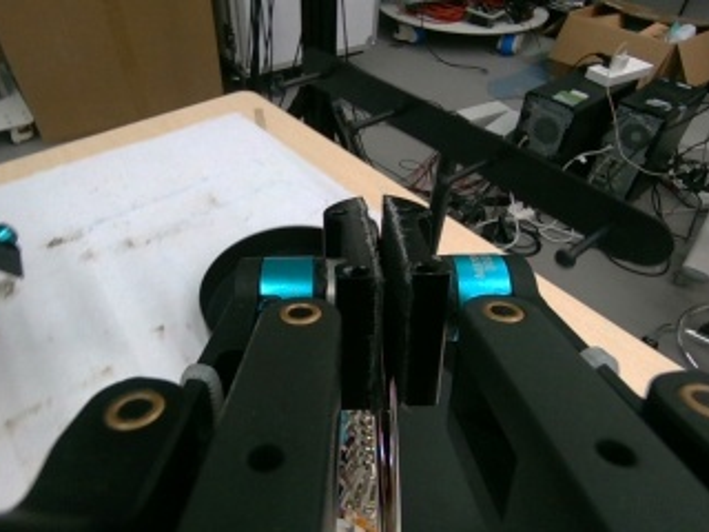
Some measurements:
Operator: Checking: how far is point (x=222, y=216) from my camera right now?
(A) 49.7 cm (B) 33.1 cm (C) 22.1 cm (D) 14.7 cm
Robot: A
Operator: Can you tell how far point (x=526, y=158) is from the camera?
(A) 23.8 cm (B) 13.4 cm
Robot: A
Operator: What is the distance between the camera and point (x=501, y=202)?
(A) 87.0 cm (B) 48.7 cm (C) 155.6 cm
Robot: C
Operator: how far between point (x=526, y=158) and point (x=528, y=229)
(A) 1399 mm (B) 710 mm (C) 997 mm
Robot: A
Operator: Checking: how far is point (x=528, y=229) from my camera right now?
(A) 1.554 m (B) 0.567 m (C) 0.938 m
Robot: A
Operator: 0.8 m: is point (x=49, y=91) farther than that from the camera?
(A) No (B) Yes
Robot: B
